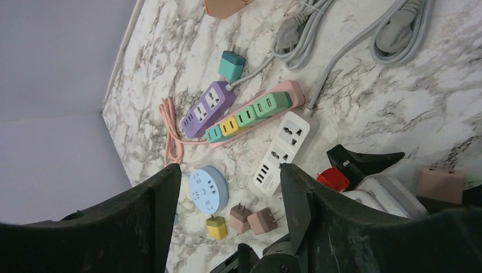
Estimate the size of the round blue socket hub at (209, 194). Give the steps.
Real size ≈ 10.4 cm
Opposite edges: (201, 167), (215, 212)
Size in pixels = sqrt((215 - 201)^2 + (212 - 167)^2) = 47 px
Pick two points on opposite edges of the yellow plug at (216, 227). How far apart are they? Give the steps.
Real size ≈ 5.1 cm
Opposite edges: (214, 217), (219, 239)
Size in pixels = sqrt((219 - 214)^2 + (239 - 217)^2) = 23 px
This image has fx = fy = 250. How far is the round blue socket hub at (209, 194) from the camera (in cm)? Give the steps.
Depth = focal length * real size / size in pixels = 250 * 10.4 / 47 = 55.3 cm
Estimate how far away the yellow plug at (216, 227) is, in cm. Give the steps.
Depth = focal length * real size / size in pixels = 250 * 5.1 / 23 = 55.4 cm
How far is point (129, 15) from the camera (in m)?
0.714
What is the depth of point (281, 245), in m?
0.222
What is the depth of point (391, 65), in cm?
29.9
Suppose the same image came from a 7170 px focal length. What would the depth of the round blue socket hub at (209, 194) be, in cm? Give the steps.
Depth = focal length * real size / size in pixels = 7170 * 10.4 / 47 = 1586.6 cm
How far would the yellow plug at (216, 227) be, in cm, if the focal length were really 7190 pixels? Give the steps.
Depth = focal length * real size / size in pixels = 7190 * 5.1 / 23 = 1594.3 cm
